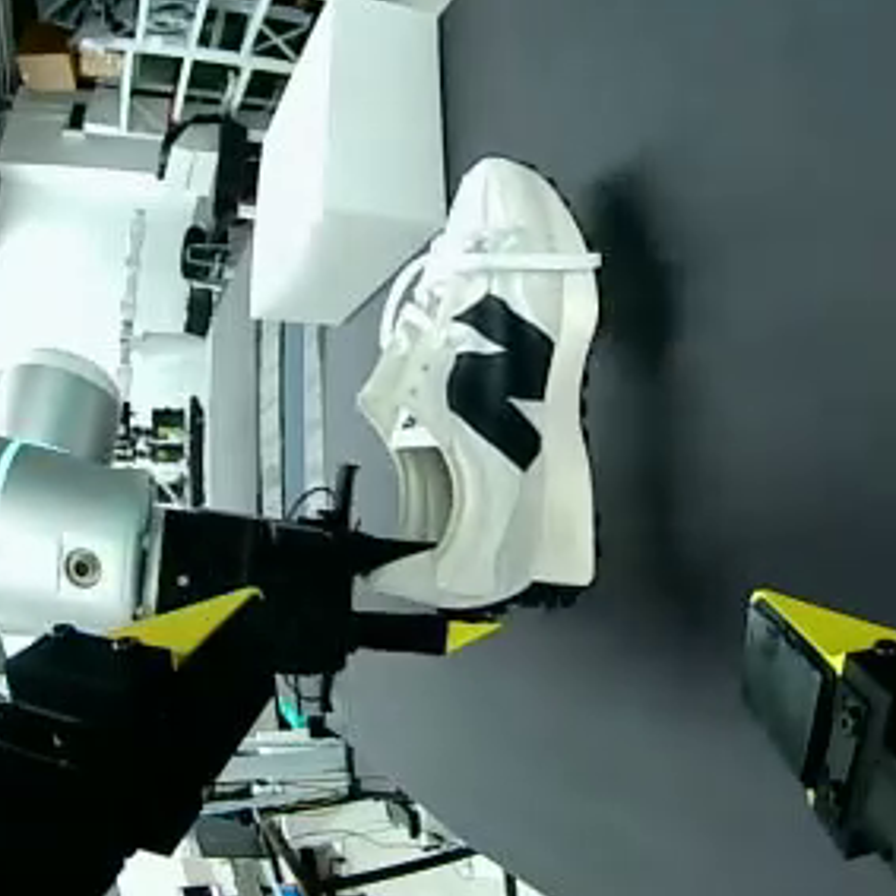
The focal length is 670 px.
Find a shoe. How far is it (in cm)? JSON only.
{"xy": [485, 327], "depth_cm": 37.5}
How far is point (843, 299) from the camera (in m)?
0.306
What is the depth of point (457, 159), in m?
0.687
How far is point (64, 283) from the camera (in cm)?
403.7
